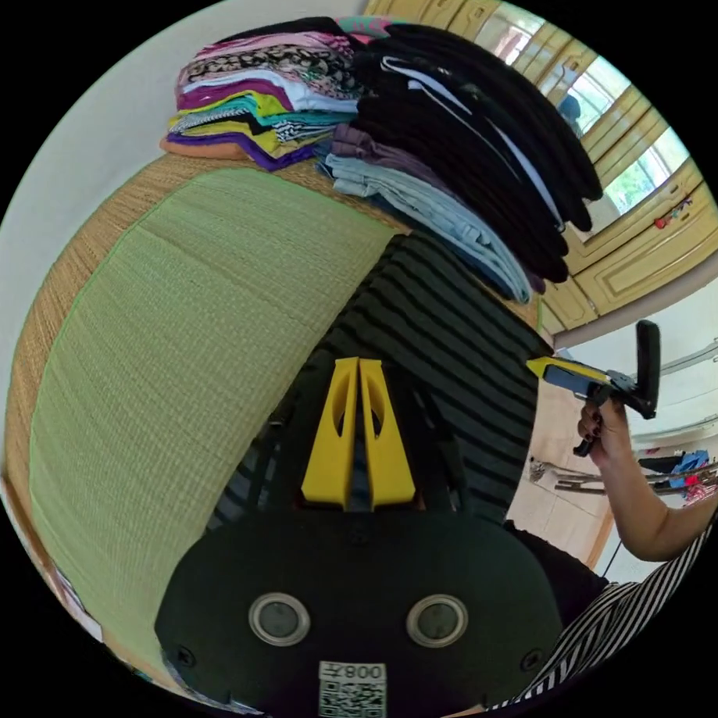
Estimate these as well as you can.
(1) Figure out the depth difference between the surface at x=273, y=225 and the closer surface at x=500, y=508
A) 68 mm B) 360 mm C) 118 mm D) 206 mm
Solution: A)
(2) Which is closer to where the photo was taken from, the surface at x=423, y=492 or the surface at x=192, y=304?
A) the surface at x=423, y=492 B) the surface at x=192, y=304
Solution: A)
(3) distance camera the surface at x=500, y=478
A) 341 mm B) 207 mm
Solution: B)
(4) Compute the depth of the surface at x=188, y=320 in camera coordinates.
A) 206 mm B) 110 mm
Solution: A)
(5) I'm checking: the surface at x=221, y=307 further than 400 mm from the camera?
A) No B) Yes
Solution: A)
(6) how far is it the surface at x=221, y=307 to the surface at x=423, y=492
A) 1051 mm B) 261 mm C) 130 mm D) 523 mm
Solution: B)
